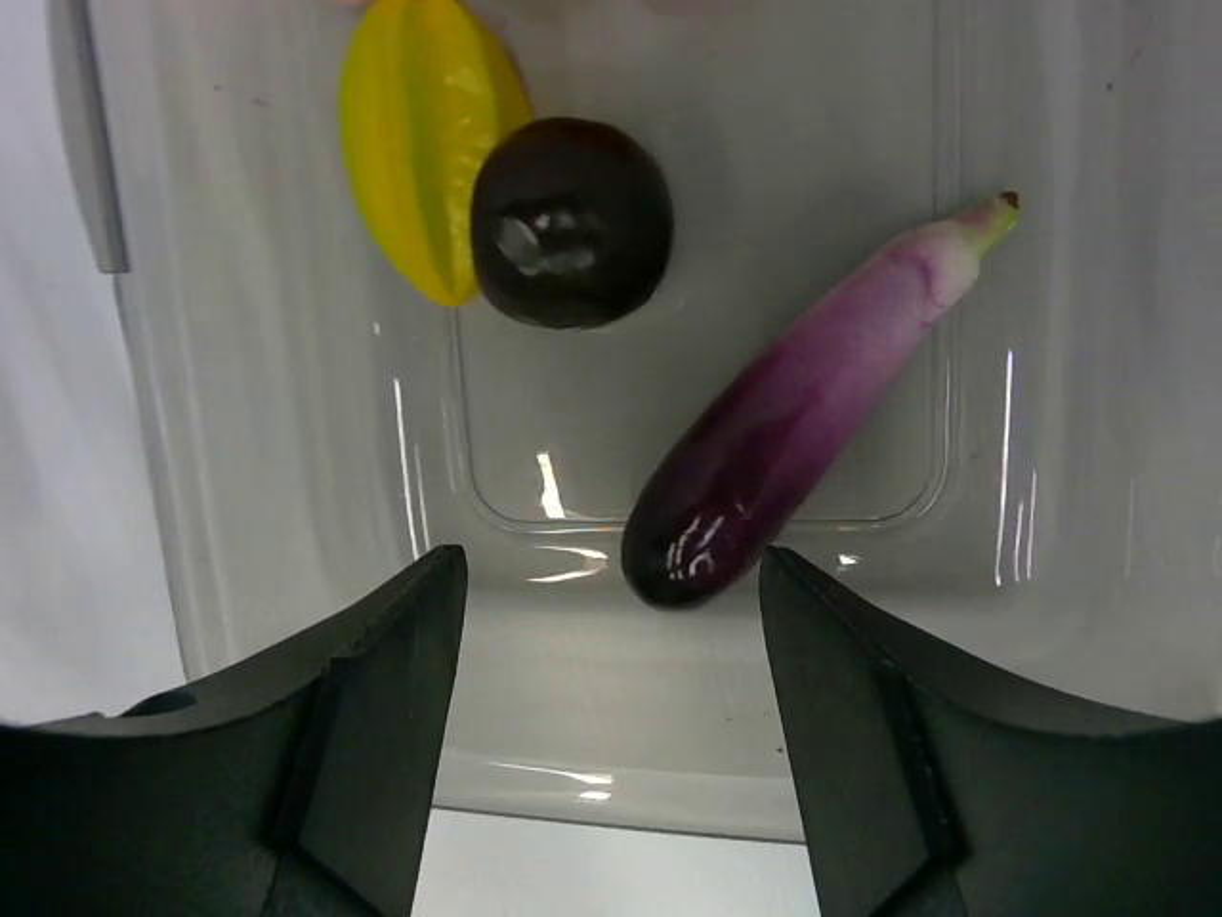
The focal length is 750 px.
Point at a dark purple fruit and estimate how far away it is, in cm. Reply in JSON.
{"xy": [569, 209], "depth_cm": 21.2}
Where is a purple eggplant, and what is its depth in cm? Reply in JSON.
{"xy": [739, 472], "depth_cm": 23.2}
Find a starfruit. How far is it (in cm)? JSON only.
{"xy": [430, 94], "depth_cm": 23.1}
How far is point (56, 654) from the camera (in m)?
0.372
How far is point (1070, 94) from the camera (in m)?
0.232
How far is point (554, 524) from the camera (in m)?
0.298
